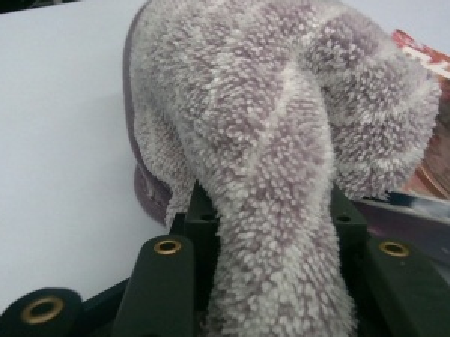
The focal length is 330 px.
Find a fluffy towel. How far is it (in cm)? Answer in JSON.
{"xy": [271, 125], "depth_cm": 7.5}
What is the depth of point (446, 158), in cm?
16.5
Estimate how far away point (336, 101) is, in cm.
8.7
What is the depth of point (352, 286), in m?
0.074
